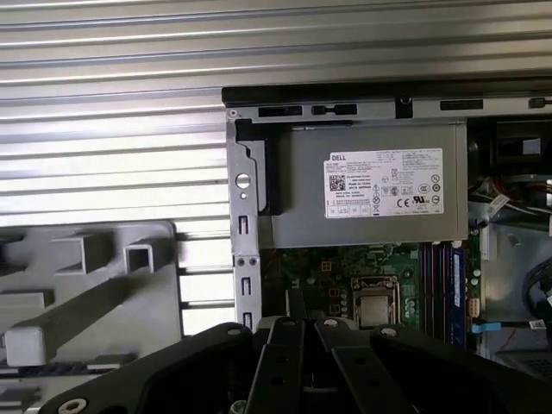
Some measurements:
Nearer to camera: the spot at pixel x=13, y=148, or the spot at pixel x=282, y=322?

The spot at pixel x=282, y=322.

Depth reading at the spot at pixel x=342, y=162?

221 millimeters.

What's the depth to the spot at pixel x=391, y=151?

220 millimeters.

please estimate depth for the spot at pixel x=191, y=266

382 millimeters.

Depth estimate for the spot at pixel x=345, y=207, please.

223 millimeters.

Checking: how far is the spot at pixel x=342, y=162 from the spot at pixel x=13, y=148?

374 millimeters.

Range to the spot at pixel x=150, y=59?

366 millimeters.

